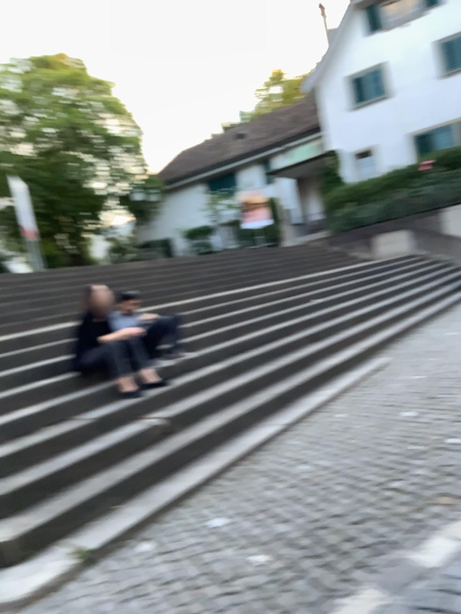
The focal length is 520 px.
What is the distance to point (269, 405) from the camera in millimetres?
4910

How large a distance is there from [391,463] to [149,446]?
180 centimetres

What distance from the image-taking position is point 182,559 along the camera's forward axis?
269 centimetres

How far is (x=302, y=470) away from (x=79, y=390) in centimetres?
218

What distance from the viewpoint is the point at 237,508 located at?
10.3 ft

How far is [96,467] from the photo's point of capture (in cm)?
361

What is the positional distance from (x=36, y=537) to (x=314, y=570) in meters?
1.57

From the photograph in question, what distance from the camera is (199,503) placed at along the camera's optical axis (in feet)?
10.8

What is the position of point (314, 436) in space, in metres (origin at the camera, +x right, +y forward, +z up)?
(0.69, 4.18, -1.10)

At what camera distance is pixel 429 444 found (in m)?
3.60

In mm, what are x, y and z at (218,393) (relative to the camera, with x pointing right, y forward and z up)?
(-105, 4984, -898)

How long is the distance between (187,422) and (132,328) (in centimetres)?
104

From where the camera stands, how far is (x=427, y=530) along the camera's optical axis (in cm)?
255

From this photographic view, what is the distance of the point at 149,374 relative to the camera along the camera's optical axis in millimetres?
4996

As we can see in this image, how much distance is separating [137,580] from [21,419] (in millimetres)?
1940

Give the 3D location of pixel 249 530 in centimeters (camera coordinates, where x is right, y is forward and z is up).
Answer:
(11, 286, -127)

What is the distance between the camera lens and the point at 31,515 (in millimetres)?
3002
